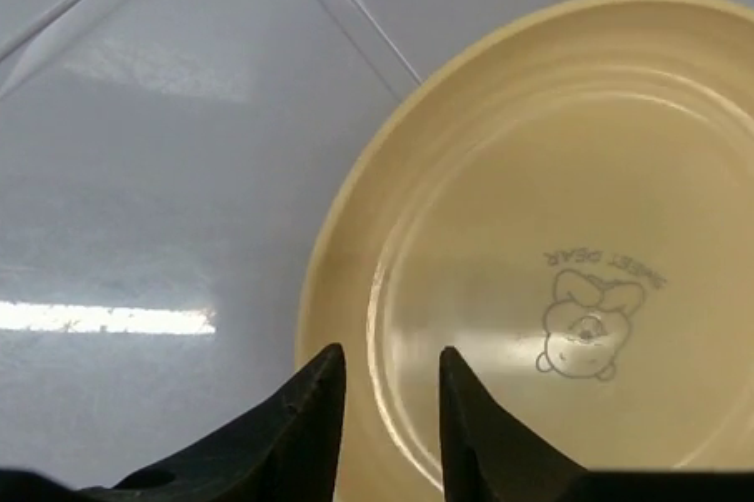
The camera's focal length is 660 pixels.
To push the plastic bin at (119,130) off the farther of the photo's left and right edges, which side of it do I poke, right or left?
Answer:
Left
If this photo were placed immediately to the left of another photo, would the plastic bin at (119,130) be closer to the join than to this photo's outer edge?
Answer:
No
